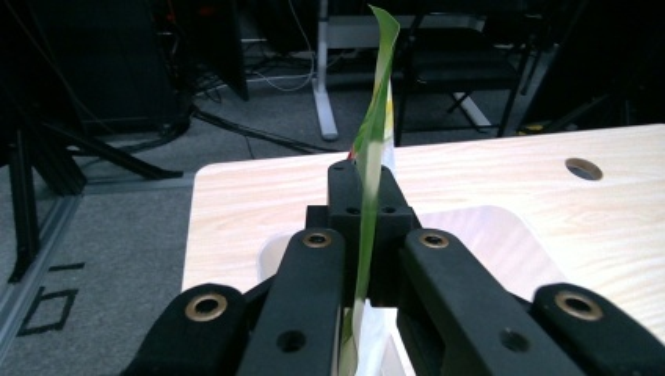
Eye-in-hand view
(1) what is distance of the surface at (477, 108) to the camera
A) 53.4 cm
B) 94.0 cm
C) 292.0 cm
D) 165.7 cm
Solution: D)
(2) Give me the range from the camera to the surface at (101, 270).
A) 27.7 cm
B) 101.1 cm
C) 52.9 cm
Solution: B)
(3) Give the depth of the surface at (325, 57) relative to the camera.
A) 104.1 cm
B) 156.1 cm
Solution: B)
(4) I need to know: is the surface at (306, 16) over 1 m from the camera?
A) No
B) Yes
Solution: B)
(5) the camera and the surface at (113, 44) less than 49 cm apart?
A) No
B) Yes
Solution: A)
